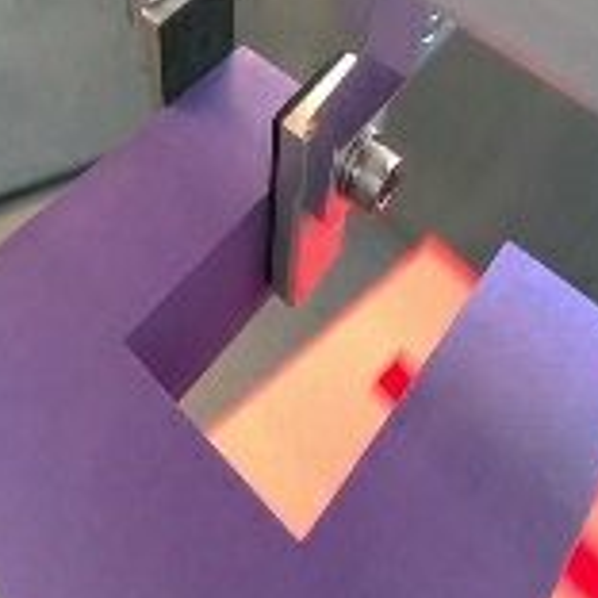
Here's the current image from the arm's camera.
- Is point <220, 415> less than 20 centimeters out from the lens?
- no
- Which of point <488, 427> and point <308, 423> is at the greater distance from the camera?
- Point <308, 423> sits farther back.
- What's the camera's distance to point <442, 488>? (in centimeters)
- About 10.1 centimeters from the camera.
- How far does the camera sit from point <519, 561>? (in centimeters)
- Approximately 9.7 centimeters.
